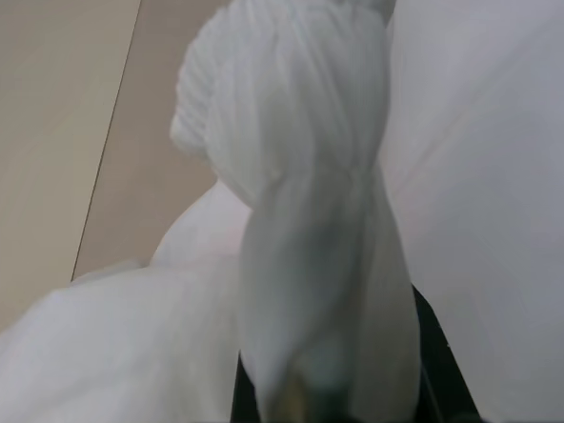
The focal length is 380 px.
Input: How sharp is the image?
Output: It's fairly soft, with the nearest part at the bottom looking blurry.
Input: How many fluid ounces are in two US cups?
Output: 16 fluid ounces
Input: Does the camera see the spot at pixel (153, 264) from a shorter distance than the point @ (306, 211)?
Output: No.
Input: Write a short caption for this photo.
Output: Close-up of bunched white cloth
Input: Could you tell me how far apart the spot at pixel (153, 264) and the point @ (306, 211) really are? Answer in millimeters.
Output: 161 millimetres.
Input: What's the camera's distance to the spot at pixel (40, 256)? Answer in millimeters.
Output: 291 millimetres.
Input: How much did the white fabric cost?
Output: Can't tell from the photo.
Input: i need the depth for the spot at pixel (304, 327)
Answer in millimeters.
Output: 70 millimetres.
